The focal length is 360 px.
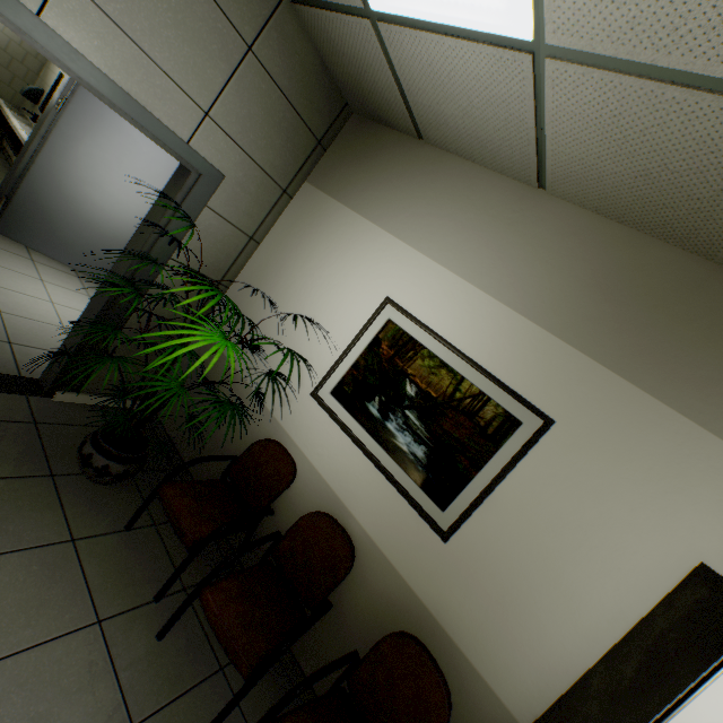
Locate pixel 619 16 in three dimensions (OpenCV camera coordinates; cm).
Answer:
(81, -109, 114)

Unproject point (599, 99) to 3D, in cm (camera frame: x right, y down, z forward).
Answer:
(94, -103, 143)

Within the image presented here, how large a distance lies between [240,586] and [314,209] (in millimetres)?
2735

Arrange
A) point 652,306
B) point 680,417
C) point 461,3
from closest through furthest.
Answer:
1. point 461,3
2. point 680,417
3. point 652,306

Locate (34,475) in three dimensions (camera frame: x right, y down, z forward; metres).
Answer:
(-2.03, 0.71, 2.25)

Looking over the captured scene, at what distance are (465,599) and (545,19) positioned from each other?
8.45ft

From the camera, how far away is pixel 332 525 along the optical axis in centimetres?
226

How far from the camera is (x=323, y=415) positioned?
256 cm

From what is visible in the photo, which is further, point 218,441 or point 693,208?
point 218,441

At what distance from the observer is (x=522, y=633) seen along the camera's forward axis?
178 centimetres

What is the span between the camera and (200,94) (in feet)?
7.51

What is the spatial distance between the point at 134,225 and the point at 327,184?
3.48 metres

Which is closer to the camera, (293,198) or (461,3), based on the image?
(461,3)

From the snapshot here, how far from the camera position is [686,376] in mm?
1709

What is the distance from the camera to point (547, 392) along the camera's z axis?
196 centimetres

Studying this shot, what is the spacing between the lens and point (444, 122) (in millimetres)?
2277

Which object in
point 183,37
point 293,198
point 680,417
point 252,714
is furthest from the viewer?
point 293,198

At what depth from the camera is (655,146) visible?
4.71 feet

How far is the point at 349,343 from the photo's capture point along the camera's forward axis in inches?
101

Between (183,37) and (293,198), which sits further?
(293,198)

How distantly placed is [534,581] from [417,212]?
2332 mm

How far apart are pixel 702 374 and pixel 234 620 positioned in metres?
2.55

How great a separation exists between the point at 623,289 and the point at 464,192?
115 cm
